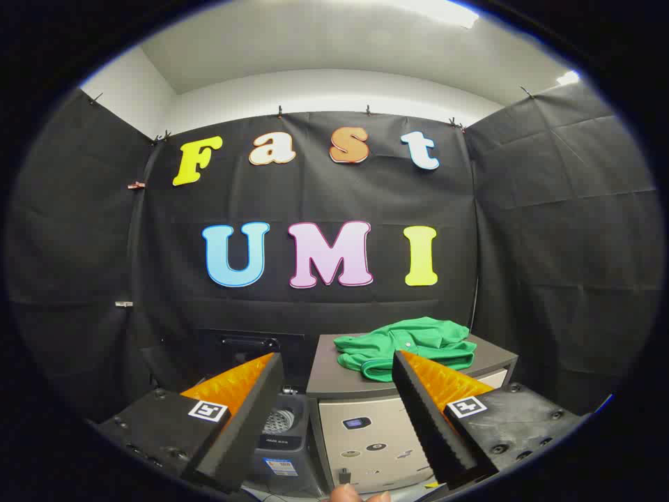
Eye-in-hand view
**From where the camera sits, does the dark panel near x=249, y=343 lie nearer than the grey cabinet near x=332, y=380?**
No.

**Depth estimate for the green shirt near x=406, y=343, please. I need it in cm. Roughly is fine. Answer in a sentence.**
I'd estimate 41 cm.

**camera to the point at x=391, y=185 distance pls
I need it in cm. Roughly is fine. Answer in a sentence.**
The point at x=391, y=185 sits about 100 cm away.

